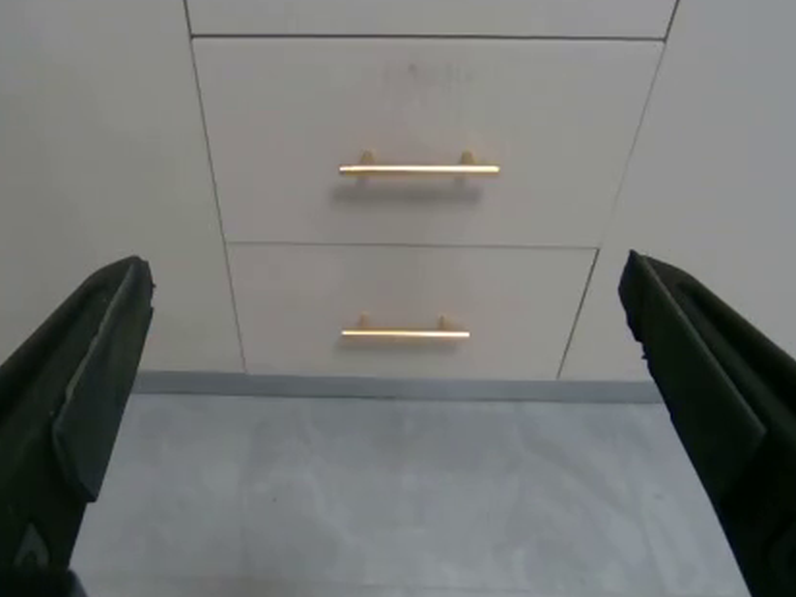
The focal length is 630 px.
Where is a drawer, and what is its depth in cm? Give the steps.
Position in the image: (313, 101)
Opposite edges: (210, 139), (631, 144)
Span in pixels = √((631 − 210)² + (144 − 139)²) = 421 px
Physical span ≈ 43.0 cm
Depth = focal length × physical span ÷ span in pixels = 630 × 43.0 ÷ 421 = 64.3 cm
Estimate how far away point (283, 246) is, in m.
0.741
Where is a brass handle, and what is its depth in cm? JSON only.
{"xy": [468, 169], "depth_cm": 64.6}
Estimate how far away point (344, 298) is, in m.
0.801
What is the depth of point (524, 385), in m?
0.893
